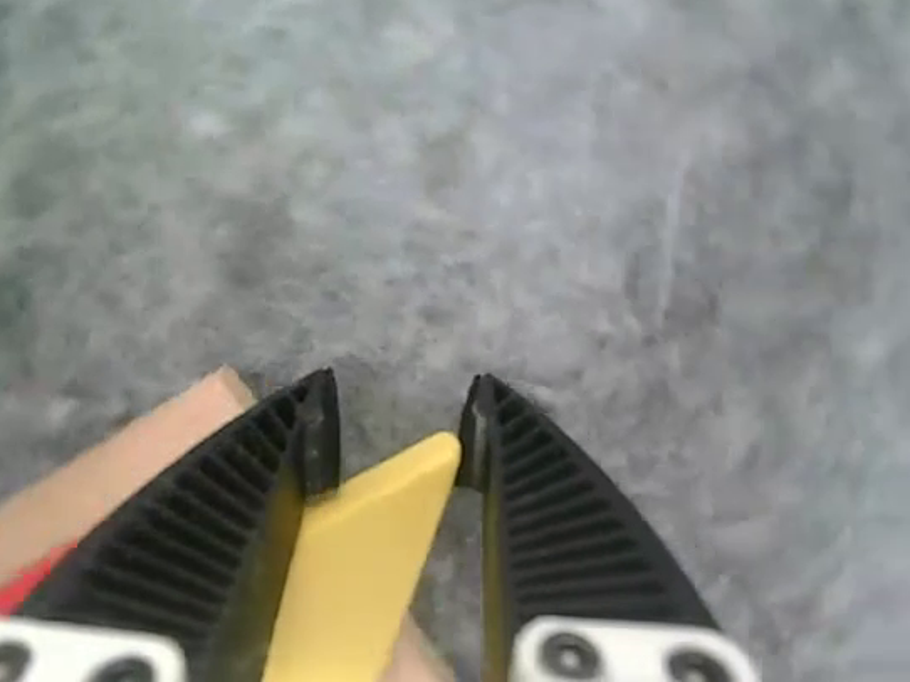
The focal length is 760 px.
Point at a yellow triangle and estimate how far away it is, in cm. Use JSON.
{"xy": [345, 535], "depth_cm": 11.5}
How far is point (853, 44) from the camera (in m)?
0.128
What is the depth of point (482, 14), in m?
0.122
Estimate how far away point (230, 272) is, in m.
0.127
